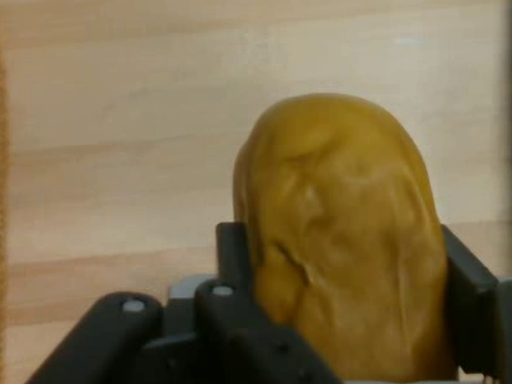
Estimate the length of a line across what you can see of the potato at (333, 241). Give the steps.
True size ≈ 3.9 cm
Edge pixels: (250, 249), (441, 231)
Size in the image = √((441 − 250)² + (249 − 231)²) = 192 px
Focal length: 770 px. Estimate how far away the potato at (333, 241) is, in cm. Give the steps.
Distance from the camera = focal length × true size / size in the image = 770 × 3.9 / 192 = 15.6 cm
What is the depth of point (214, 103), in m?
0.331
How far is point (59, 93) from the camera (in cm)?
33.5
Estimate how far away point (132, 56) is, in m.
0.339
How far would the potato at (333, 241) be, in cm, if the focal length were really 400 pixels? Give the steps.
Distance from the camera = focal length × true size / size in the image = 400 × 3.9 / 192 = 8.1 cm
